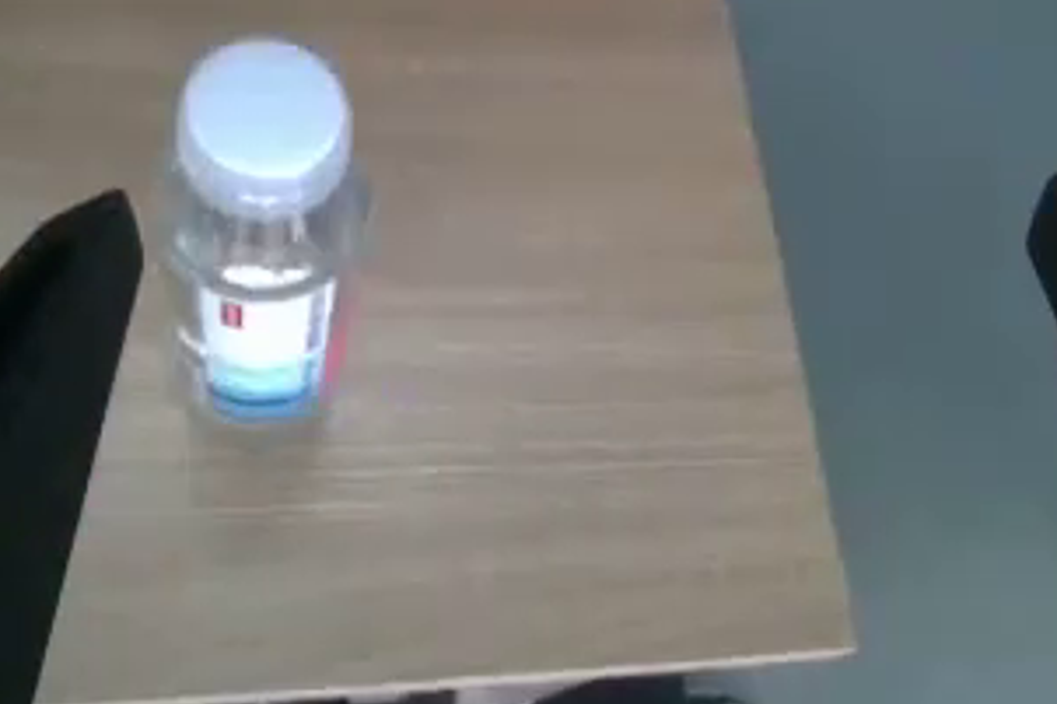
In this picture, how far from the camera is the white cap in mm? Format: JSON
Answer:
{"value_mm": 293}
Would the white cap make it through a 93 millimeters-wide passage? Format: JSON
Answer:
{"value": true}
